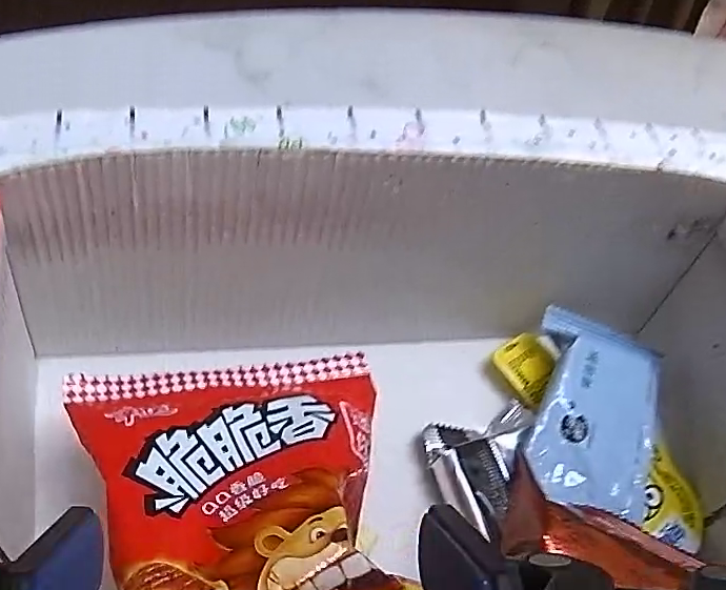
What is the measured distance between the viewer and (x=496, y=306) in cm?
32.8

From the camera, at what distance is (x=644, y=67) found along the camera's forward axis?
506 millimetres

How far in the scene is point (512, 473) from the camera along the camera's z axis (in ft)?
0.86

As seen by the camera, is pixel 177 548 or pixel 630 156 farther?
pixel 630 156

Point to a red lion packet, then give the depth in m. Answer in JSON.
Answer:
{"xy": [219, 506], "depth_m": 0.207}

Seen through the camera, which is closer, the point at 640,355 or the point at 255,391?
the point at 255,391

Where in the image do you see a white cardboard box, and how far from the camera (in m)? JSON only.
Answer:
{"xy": [377, 255], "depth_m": 0.289}

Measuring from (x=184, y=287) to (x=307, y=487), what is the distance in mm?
103

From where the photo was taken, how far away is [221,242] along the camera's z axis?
26.8 cm

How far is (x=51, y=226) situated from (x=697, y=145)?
0.40 m

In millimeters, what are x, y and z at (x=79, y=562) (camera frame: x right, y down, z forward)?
(-46, 44, 119)

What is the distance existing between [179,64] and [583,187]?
0.809 feet

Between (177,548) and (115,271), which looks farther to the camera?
(115,271)

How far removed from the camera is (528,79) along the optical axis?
0.47 meters

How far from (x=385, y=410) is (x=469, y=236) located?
81 millimetres

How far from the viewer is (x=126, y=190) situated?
24.0 cm

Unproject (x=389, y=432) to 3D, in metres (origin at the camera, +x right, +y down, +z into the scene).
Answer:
(0.011, 0.055, 0.314)

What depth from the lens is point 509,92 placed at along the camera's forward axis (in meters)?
0.46

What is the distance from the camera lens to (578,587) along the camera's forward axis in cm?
9.5
